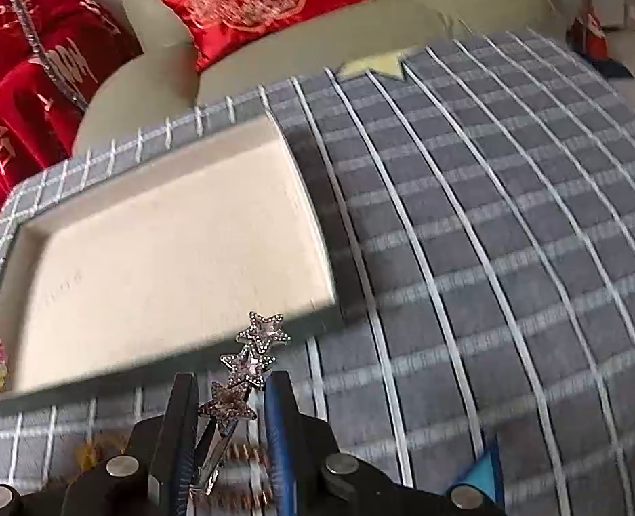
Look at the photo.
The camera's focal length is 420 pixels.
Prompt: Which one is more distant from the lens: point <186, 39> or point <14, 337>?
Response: Point <186, 39>.

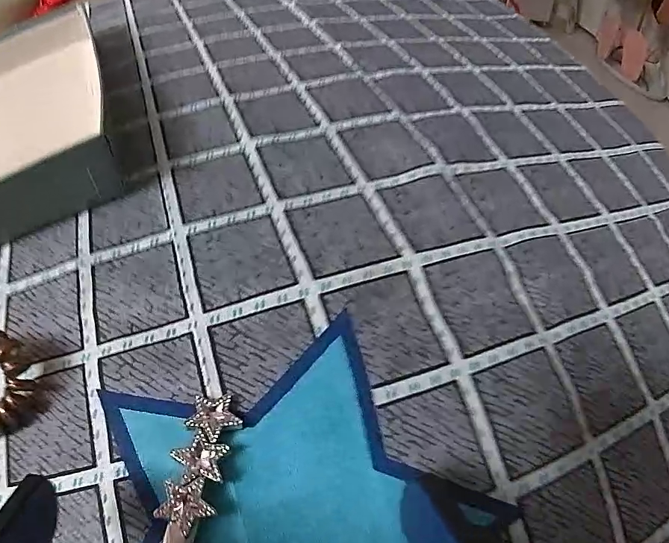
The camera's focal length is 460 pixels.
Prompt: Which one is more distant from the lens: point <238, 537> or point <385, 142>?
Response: Point <385, 142>.

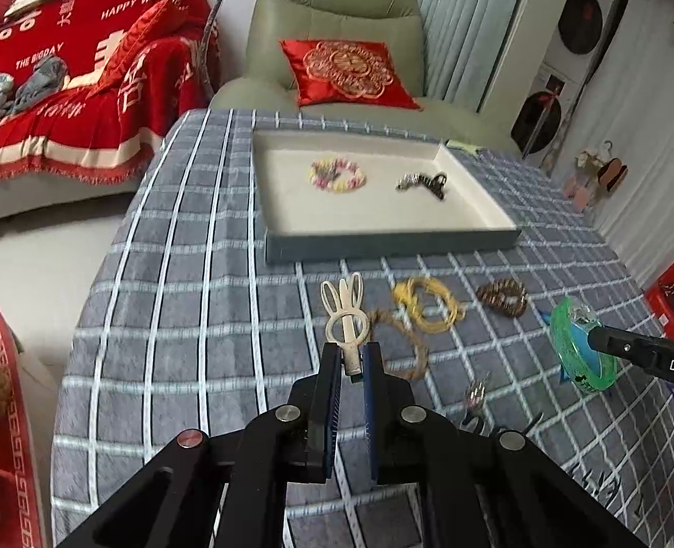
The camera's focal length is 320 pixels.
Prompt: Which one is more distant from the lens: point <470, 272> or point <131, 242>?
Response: Point <470, 272>.

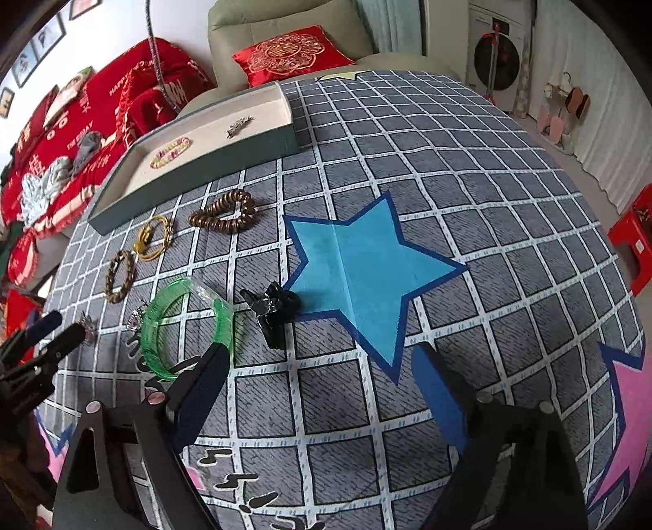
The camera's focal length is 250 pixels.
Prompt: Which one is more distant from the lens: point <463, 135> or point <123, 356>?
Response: Point <463, 135>.

